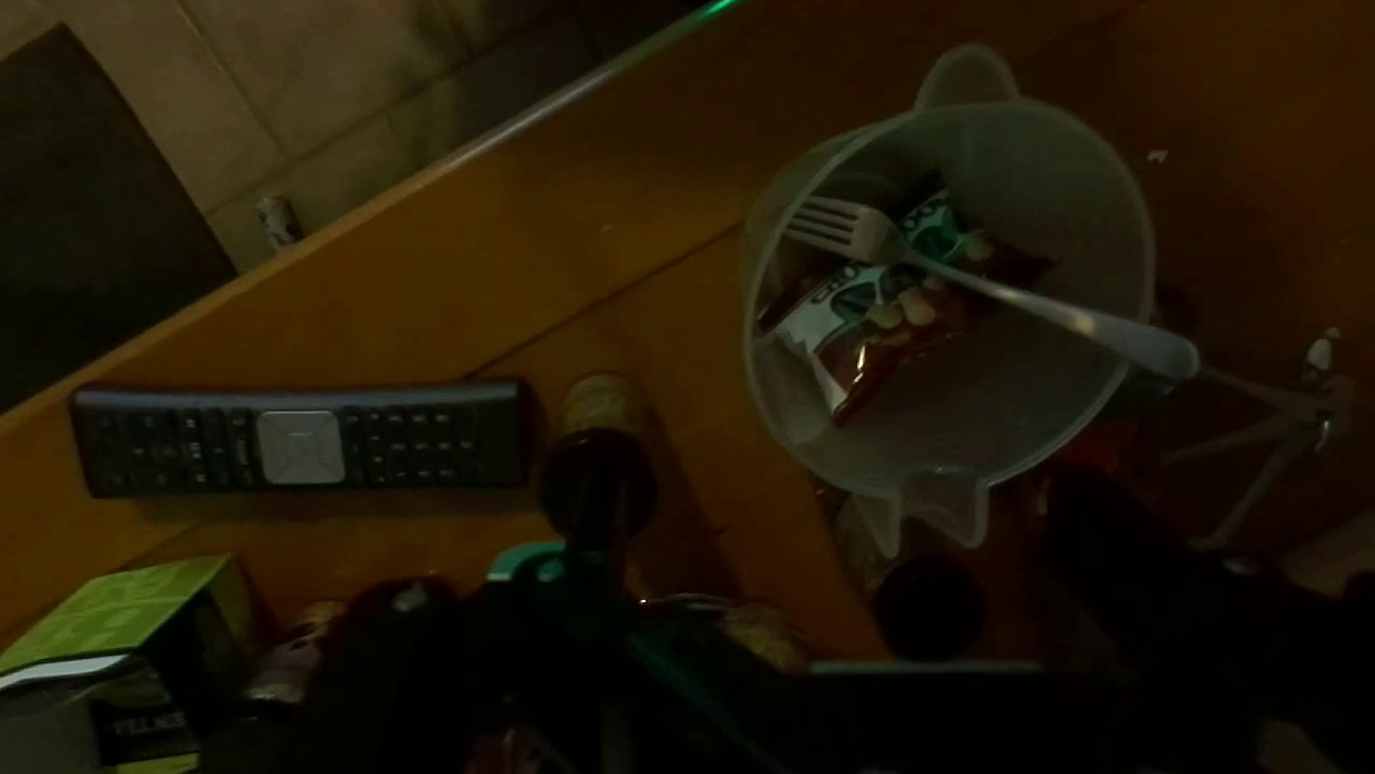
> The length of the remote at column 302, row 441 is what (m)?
I make the remote at column 302, row 441 about 0.192 meters.
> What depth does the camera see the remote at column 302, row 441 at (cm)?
About 35.0 centimeters.
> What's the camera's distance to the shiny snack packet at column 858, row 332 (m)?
Depth: 0.322 meters.
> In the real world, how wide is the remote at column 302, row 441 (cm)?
Around 4.3 centimeters, I'd say.
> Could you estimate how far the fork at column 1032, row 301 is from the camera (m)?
Around 0.272 meters.
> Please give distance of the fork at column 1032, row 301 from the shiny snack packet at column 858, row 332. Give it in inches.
Looks like 2.8 inches.
